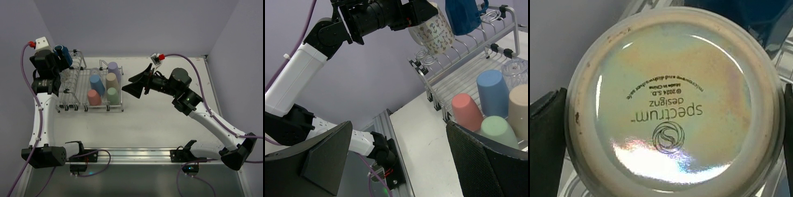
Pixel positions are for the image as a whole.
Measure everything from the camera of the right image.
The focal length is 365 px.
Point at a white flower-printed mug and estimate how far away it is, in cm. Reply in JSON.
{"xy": [675, 111], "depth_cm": 13.3}
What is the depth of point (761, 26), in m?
0.20
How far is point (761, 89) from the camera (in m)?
0.14
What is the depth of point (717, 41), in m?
0.14
